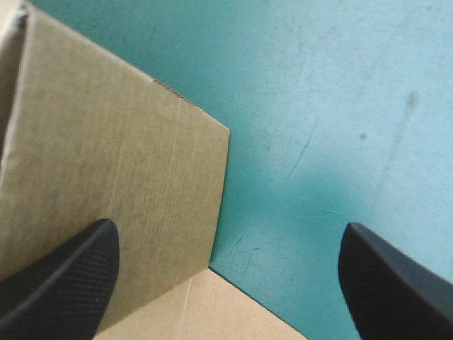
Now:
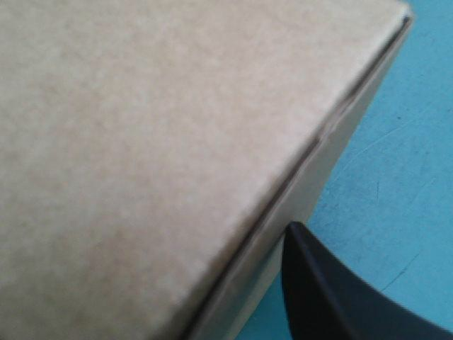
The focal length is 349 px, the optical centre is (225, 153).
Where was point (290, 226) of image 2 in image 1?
on the gripper
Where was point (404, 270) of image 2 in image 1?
[307, 143]
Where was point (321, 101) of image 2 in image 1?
out of view
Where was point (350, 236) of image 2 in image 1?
[255, 132]
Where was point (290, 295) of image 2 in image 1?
on the gripper
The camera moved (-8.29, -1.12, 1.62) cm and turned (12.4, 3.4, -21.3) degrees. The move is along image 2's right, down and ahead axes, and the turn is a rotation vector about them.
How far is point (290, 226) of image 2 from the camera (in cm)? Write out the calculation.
Match in image 1: it moves with the camera, so can't triangulate
Depth by eye ≈ 11.3 cm
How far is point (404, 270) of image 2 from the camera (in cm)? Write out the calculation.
Match in image 1: (307, 143)
Lens distortion: small
Without the rotation = (307, 143) rotated by (-12.4, -3.4, 21.3) degrees = (272, 245)
Parallax in x = 272 - 404 = -132 px
Pixels from centre = 272 - 225 = 47 px
Depth = (focal length × move right - pixels from centre × move ahead) / parallax = (349 × (-8.29) - 47 × 1.62) / (-132) = (-2893.21 - 76.14) / (-132) = -2969.35 / (-132) = 22.5 cm
